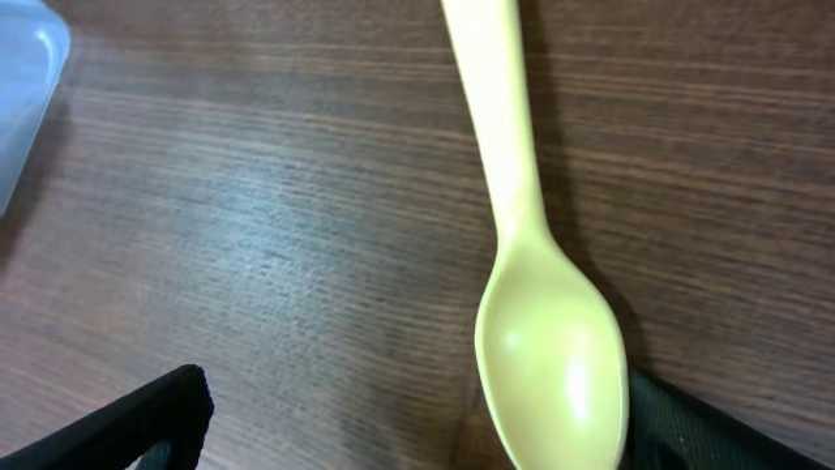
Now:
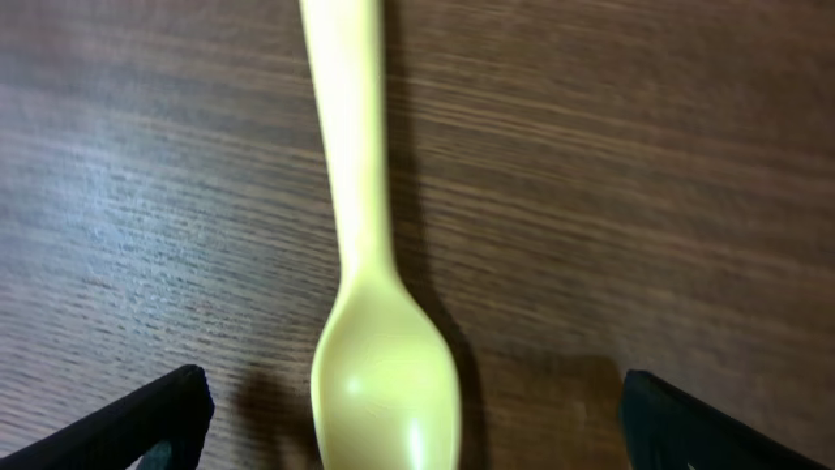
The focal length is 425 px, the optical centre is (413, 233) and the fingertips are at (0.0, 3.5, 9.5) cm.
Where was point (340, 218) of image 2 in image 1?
[491, 183]
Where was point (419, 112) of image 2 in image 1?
[559, 86]
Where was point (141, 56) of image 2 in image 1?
[302, 63]
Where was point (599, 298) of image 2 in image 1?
[770, 262]
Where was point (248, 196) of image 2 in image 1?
[398, 176]
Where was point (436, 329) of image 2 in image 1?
[594, 288]
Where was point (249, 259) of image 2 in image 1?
[401, 232]
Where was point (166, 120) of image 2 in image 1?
[325, 115]
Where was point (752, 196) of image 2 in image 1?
out of view
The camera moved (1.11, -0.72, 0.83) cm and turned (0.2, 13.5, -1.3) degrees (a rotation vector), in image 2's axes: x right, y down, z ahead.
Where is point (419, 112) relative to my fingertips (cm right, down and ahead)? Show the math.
Match in image 1: (559, 86)
Lens distortion: small
Corrected for the turn = (559, 86) rotated by (-0.2, -13.5, 1.3) degrees = (457, 97)
Shift in x = 457 - 419 = 38 px
Pixels from centre = 457 - 413 = 44 px
Depth = (focal length * move right - pixels from centre * move ahead) / shift = (425 * 1.11 - 44 * 0.83) / 38 = (471.75 - 36.52) / 38 = 435.23 / 38 = 11.5 cm
Right of the camera = (x - centre x) * depth / focal length = (419 - 413) * 11.5 / 425 = 0.2 cm
Down from the camera = (y - centre y) * depth / focal length = (112 - 233) * 11.5 / 425 = -3.3 cm
Offset = (right, down, depth) - fingertips = (0.2, -3.3, 11.5) - (0.0, 3.5, 9.5) = (0.2, -6.8, 2.0) cm
Would the fingertips close on that exact spot? no
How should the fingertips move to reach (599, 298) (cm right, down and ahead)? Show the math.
Match in image 1: (770, 262)
Lens distortion: small
Corrected for the turn = (770, 262) rotated by (-0.2, -13.5, 1.3) degrees = (625, 265)
Shift in y = 265 - 298 = -33 px
Pixels from centre = 265 - 233 = 32 px
Depth = (focal length * move down - pixels from centre * move ahead) / shift = (425 * (-0.72) - 32 * 0.83) / (-33) = (-306 - 26.56) / (-33) = -332.56 / (-33) = 10.1 cm
Right of the camera = (x - centre x) * depth / focal length = (599 - 413) * 10.1 / 425 = 4.4 cm
Down from the camera = (y - centre y) * depth / focal length = (298 - 233) * 10.1 / 425 = 1.5 cm
Offset = (right, down, depth) - fingertips = (4.4, 1.5, 10.1) - (0.0, 3.5, 9.5) = (4.4, -2.0, 0.6) cm
Would the fingertips close on that exact spot? maybe
